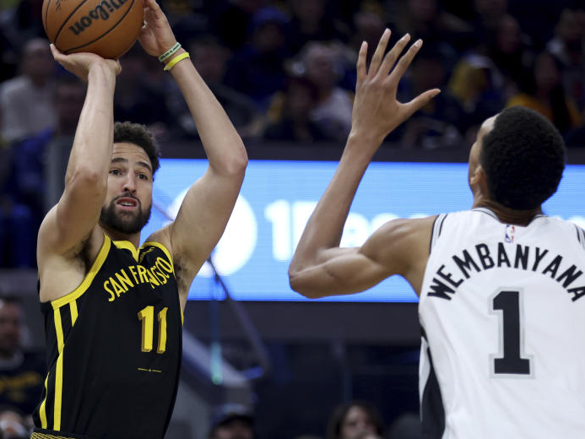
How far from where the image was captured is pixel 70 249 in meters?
8.85

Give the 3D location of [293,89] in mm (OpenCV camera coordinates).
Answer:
(8, -1268, 23371)

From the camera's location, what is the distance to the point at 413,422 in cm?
1950

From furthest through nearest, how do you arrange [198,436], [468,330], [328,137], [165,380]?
[328,137], [198,436], [165,380], [468,330]

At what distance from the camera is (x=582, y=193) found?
22173 mm

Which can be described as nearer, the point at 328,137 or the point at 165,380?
the point at 165,380

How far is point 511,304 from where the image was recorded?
7611mm

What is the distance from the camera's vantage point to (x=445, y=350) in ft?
25.1

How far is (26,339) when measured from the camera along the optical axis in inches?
825

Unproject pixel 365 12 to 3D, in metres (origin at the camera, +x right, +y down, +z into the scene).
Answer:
(0.92, -2.60, 29.92)

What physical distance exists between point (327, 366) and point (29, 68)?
6.41m

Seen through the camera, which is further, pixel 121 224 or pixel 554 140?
pixel 121 224

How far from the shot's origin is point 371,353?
68.4 feet

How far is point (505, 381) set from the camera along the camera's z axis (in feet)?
24.5

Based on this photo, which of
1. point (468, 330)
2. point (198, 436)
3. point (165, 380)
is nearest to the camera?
point (468, 330)

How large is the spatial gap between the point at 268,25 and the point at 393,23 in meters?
2.92

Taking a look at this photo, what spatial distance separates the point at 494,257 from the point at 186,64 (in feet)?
8.72

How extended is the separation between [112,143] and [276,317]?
12240mm

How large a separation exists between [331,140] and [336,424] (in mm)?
6196

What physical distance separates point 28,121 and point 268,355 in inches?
217

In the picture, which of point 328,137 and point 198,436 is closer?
point 198,436

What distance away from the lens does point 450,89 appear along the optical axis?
88.3ft

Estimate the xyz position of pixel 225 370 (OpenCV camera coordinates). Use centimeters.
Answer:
(-55, 124, 1971)
